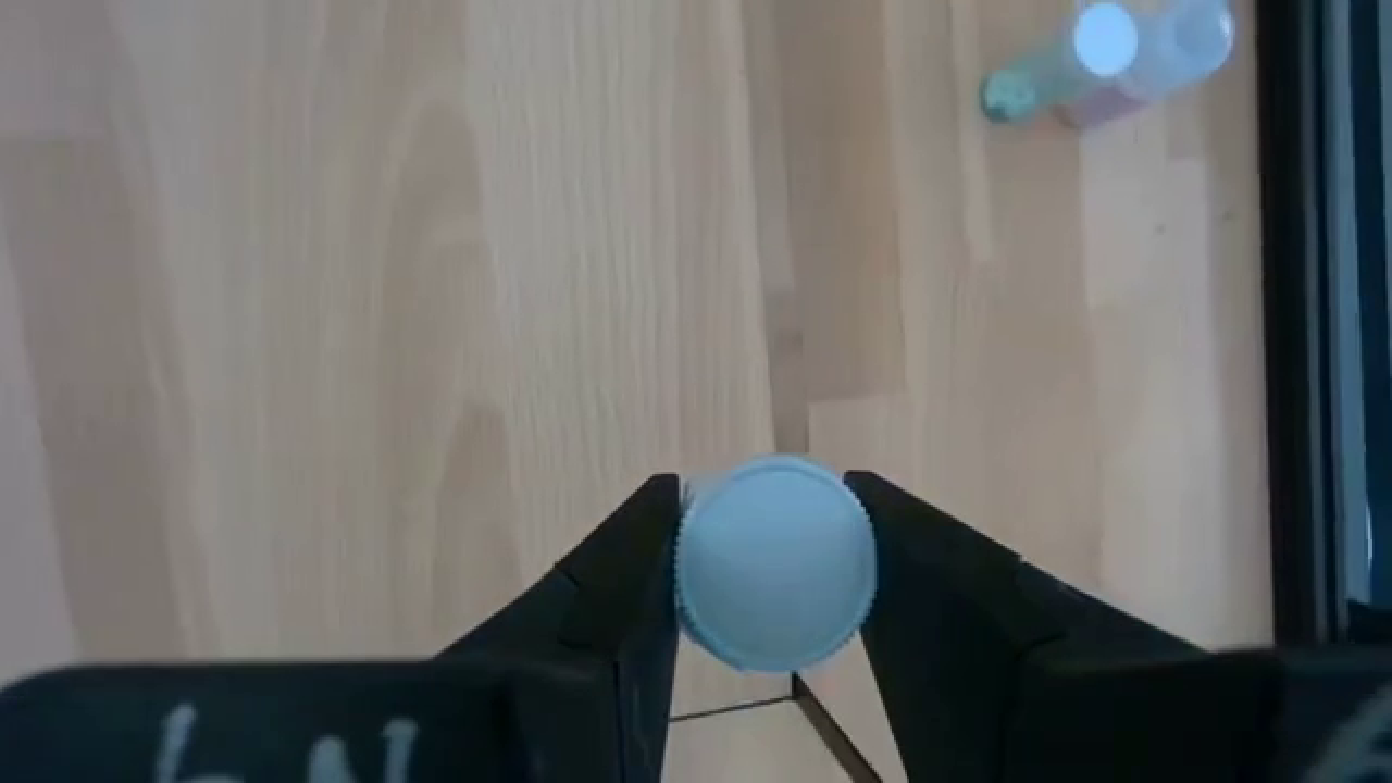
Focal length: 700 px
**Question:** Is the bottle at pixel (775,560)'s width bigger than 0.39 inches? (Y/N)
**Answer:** Y

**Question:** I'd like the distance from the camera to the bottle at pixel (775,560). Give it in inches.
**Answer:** 3.2 inches

